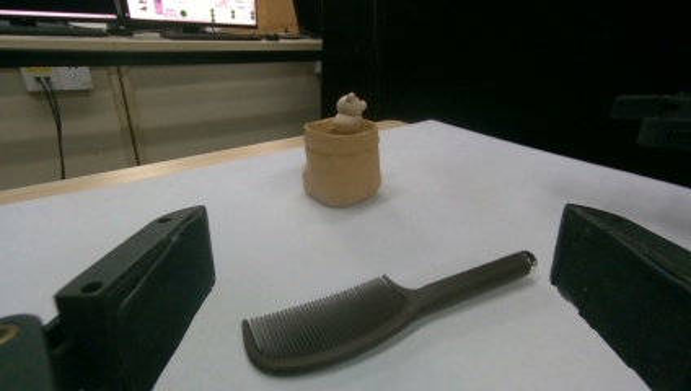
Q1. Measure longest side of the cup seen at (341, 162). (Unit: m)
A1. 0.116 metres

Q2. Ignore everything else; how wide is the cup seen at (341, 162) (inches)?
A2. 2.9 inches

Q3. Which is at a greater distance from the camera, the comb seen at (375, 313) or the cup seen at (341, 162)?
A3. the cup

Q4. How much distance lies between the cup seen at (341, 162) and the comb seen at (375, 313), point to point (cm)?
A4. 15.8 centimetres

